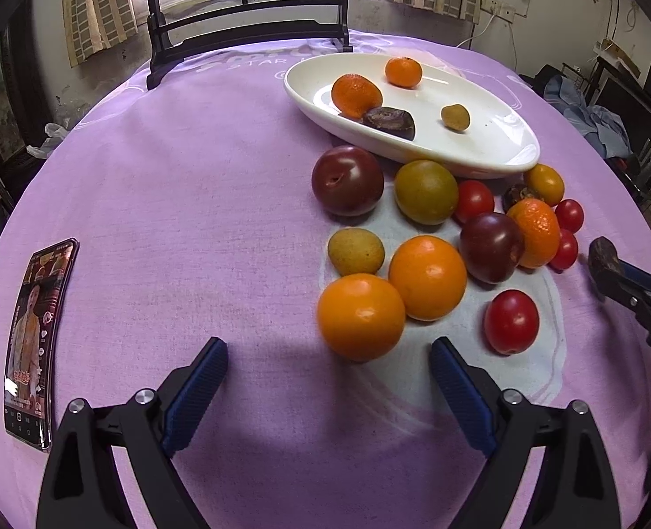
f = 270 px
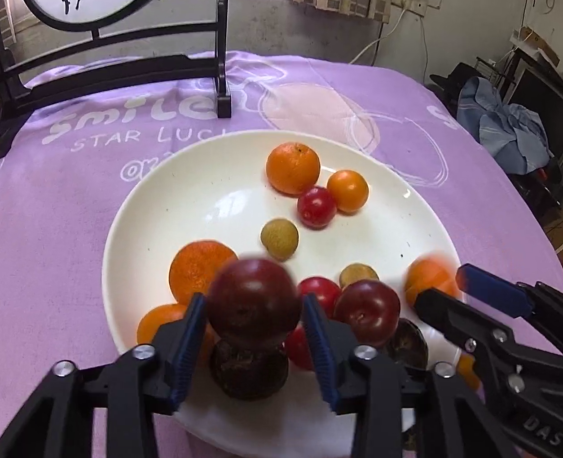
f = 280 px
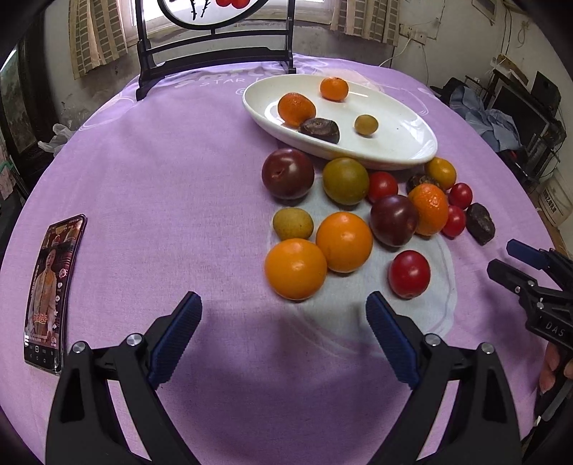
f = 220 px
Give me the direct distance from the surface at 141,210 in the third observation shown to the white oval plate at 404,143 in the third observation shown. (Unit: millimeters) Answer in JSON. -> {"value_mm": 313}
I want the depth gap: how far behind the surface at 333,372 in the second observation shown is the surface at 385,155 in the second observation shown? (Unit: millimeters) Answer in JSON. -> {"value_mm": 229}
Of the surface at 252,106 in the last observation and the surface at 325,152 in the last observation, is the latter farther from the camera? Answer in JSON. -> {"value": false}
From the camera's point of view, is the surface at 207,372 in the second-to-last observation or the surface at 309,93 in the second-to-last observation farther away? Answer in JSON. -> {"value": "surface at 309,93 in the second-to-last observation"}
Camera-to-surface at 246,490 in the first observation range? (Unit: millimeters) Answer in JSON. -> {"value_mm": 82}
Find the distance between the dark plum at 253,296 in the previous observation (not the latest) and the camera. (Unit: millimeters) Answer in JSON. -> {"value_mm": 95}
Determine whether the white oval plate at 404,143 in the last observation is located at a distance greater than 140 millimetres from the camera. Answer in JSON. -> {"value": true}
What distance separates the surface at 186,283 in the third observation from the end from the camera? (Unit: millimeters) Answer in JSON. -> {"value_mm": 133}
